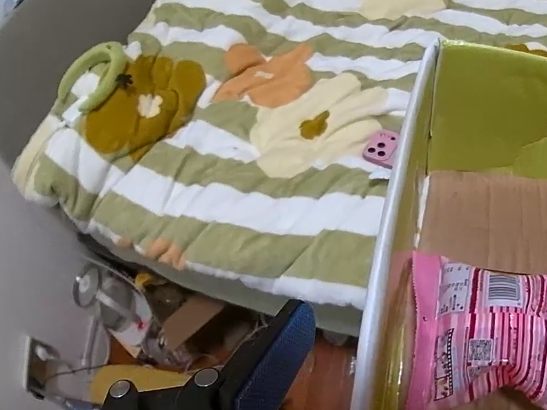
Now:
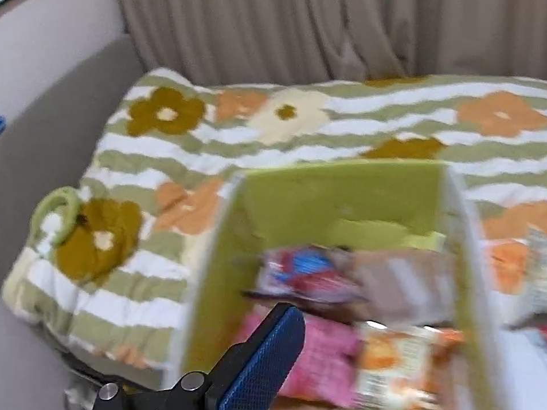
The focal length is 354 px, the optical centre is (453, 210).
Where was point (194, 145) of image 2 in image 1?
[278, 6]
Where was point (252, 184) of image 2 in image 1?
[449, 61]
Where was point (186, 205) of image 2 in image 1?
[262, 71]
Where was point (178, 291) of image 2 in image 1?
[242, 176]
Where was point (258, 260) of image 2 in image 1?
[422, 166]
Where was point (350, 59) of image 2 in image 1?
out of view
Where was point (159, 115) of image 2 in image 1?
out of view
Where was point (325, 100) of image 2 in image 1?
out of view
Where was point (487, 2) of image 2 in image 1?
out of view
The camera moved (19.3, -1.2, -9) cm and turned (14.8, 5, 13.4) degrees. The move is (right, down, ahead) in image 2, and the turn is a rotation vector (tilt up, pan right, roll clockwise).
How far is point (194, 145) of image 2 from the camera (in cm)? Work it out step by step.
Match in image 1: (278, 6)
Lens distortion: too large to triangulate
Depth ≈ 89.0 cm
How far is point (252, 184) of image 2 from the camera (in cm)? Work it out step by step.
Match in image 1: (449, 61)
Lens distortion: too large to triangulate
Depth ≈ 37.0 cm
